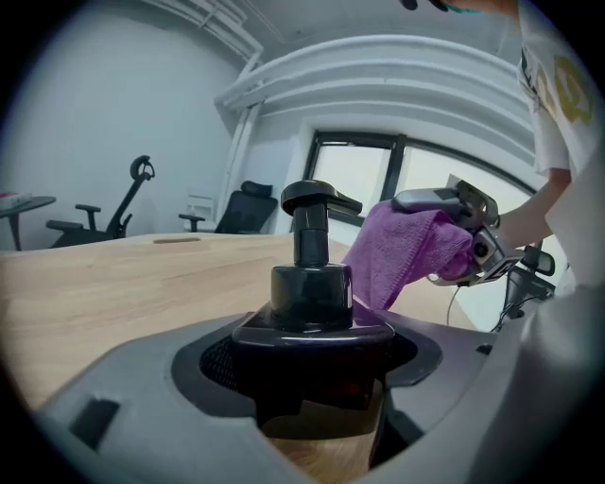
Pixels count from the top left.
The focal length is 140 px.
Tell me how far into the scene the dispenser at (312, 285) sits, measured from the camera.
0.08 m
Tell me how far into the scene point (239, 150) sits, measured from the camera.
1.33 m
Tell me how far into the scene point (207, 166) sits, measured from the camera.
1.42 m
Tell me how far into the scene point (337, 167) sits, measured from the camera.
1.36 m
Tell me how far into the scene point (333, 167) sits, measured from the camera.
1.37 m
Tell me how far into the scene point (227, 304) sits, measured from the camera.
0.15 m
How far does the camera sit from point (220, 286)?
0.18 m
